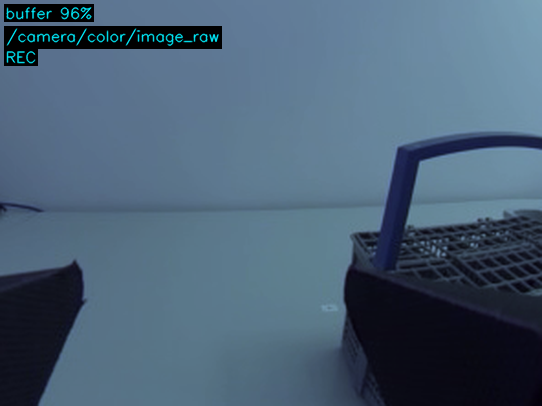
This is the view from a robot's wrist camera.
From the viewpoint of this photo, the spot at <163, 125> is 73.9 cm away.
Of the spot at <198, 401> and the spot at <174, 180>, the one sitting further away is the spot at <174, 180>.
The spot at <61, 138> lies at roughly 70.8 cm from the camera.
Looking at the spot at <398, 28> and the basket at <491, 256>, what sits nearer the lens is the basket at <491, 256>.
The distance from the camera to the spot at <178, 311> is 44.4 cm.
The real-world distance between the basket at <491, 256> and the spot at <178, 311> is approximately 32.4 cm.
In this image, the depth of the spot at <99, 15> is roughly 65.2 cm.
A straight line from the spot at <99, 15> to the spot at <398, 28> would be 58.1 cm long.
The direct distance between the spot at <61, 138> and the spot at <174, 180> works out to 23.6 cm.
